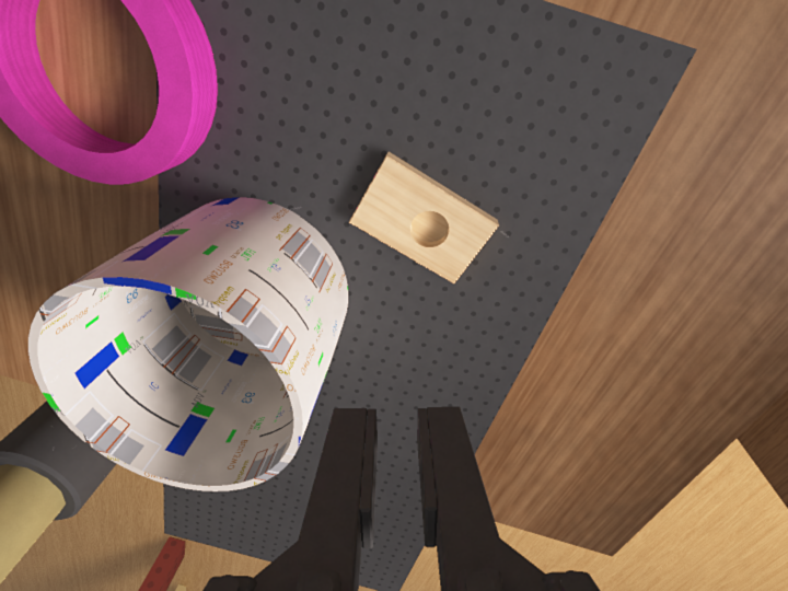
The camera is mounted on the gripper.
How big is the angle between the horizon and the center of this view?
60°
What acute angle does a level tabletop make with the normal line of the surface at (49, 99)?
0°
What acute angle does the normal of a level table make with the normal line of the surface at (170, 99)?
0°
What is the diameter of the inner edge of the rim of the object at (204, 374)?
4.3 inches
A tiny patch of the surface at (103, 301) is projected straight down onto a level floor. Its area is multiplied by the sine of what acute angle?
0°
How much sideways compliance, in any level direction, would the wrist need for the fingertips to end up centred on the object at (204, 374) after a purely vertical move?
4.3 inches
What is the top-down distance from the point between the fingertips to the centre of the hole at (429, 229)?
0.2 inches
